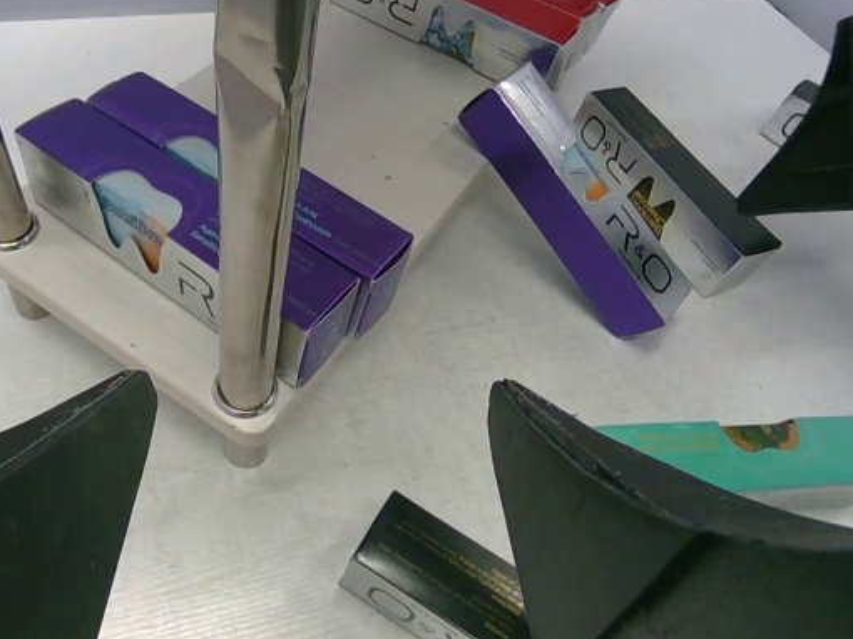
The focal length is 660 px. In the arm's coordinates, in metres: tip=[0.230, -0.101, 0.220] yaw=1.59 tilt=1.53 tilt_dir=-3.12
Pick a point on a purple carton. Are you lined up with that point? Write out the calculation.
Purple carton: pixel (137, 201)
Spot straight below the gripper: (270, 611)
Error right in the image ~ -0.080 m
Error up in the image ~ 0.150 m
Image right, in the arm's axes = (cos(yaw), sin(yaw)) = (cos(1.59), sin(1.59)) = (-0.019, 1.000)
Image up, in the arm's axes = (-sin(yaw), cos(yaw)) = (-1.000, -0.019)
Move = error right * image right + error up * image up = -0.080 * (-0.019, 1.000) + 0.150 * (-1.000, -0.019) = (-0.148, -0.083) m
Goal = tip + move = (0.230, -0.101) + (-0.148, -0.083) = (0.082, -0.184) m
Length of the move = sqrt((-0.148)**2 + (-0.083)**2) = 0.170 m
Lined up (within 0.02 m)? 0.170 >= 0.02, so no
